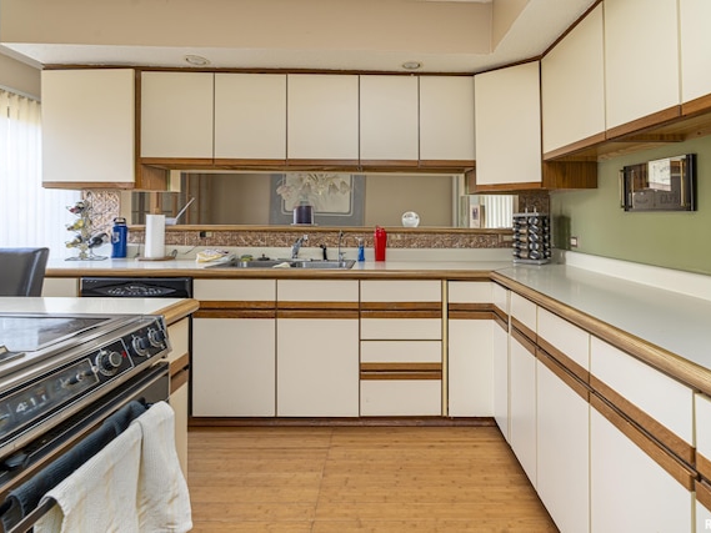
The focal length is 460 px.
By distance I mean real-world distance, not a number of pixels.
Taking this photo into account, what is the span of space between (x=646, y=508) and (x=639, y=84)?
1.36 meters

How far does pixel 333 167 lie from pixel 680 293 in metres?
1.98

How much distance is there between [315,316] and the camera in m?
2.55

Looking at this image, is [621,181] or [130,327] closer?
[130,327]

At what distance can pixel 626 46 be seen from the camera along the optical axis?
1.71 m

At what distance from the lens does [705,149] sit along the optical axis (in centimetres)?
167

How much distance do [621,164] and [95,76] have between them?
2.98 m

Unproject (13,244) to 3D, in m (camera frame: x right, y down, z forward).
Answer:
(-2.37, -0.16, 3.15)

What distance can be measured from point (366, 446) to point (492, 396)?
750mm

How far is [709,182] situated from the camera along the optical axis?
64.9 inches

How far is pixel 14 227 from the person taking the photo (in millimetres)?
3163

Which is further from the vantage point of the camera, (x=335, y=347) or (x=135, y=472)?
(x=335, y=347)

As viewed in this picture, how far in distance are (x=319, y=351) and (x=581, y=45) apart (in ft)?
6.43

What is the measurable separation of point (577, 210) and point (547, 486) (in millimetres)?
1640

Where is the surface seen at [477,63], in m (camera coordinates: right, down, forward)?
(0.71, -1.19, 2.71)

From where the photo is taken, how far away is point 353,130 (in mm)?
2871

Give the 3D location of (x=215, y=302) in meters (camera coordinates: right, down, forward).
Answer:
(-0.78, 0.20, 2.55)

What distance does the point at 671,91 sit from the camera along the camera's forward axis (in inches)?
57.6

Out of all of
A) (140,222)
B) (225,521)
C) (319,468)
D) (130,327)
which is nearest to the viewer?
(130,327)

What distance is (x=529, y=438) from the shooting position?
1.90 meters

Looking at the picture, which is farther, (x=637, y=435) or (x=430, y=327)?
(x=430, y=327)

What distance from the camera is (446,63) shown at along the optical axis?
8.89ft

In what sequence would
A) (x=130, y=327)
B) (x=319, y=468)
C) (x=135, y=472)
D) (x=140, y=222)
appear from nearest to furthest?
(x=135, y=472) → (x=130, y=327) → (x=319, y=468) → (x=140, y=222)
